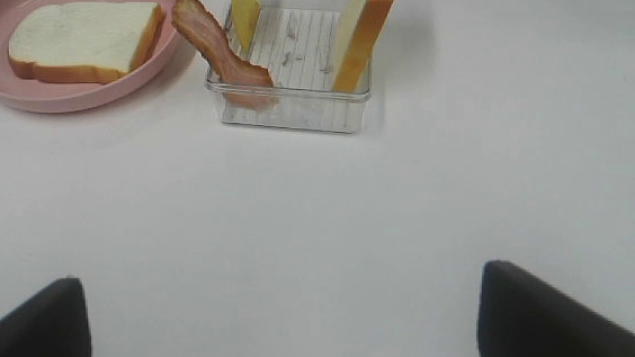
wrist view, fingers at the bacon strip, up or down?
Move the hand up.
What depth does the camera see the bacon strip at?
The camera is 439 mm from the bacon strip.
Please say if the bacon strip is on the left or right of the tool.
Left, judging by the image.
